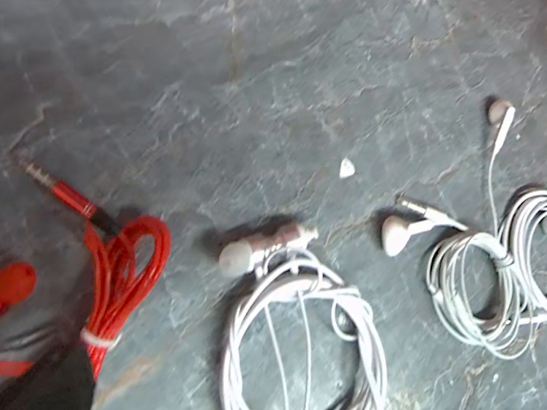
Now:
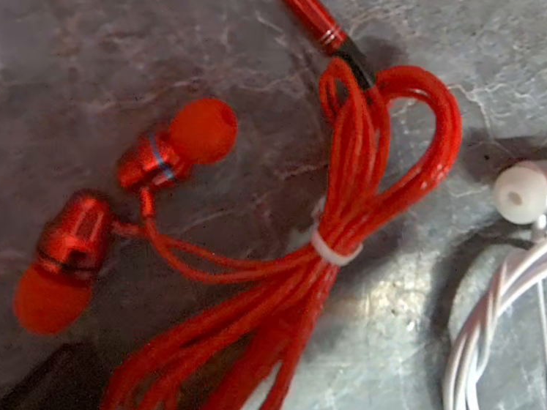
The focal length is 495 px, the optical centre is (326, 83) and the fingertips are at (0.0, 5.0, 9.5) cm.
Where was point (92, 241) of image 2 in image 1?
out of view
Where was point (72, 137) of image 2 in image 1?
out of view
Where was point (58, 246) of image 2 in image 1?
out of view
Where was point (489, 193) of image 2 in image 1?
[218, 266]
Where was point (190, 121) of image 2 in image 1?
[4, 280]
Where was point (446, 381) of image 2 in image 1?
[219, 396]
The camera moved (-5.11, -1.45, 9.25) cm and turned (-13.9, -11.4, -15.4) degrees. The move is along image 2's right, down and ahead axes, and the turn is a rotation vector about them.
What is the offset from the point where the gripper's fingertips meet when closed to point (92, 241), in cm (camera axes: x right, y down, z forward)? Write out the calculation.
In image 1: out of view, so can't triangulate
Depth ≈ 9.0 cm
Right of the camera ≈ -4.2 cm
Down from the camera ≈ 2.7 cm
Offset = (right, down, depth) − fingertips = (-4.2, 2.7, 9.0) − (0.0, 5.0, 9.5) = (-4.2, -2.3, -0.5) cm
Is that point where the fingertips would close? no
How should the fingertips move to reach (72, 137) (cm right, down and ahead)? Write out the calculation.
In image 1: out of view, so can't triangulate
Depth ≈ 9.5 cm
Right of the camera = (x − centre x) × depth / focal length = (72 − 326) × 9.5 / 495 = -4.9 cm
Down from the camera = (y − centre y) × depth / focal length = (137 − 83) × 9.5 / 495 = 1.0 cm
Offset = (right, down, depth) − fingertips = (-4.9, 1.0, 9.5) − (0.0, 5.0, 9.5) = (-4.9, -4.0, 0.0) cm
Is that point where the fingertips would close? no
